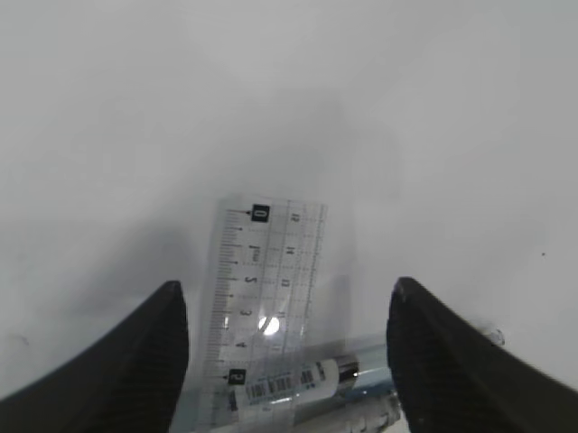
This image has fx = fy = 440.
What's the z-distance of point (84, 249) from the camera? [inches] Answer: 5.2
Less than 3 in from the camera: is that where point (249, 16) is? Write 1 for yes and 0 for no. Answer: 0
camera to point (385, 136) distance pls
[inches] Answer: 5.8
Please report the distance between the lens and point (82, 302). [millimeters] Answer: 134
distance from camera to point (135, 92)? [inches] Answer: 5.1
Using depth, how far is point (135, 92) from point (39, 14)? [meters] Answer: 0.032
